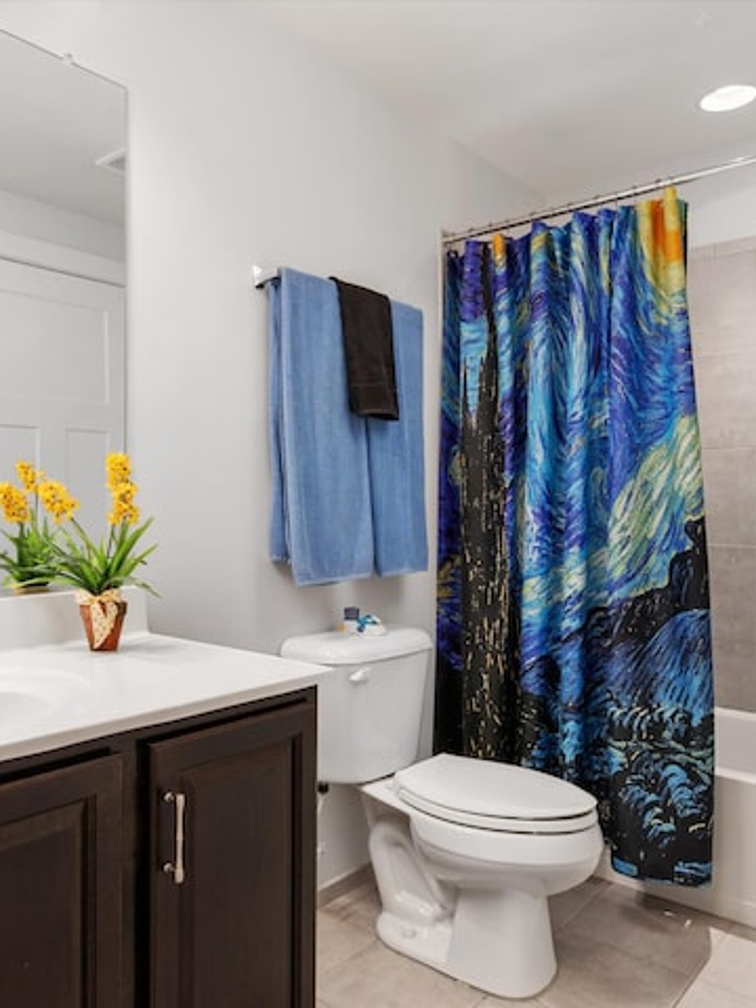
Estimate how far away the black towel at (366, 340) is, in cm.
213.3
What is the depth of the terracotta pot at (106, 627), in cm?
150.3
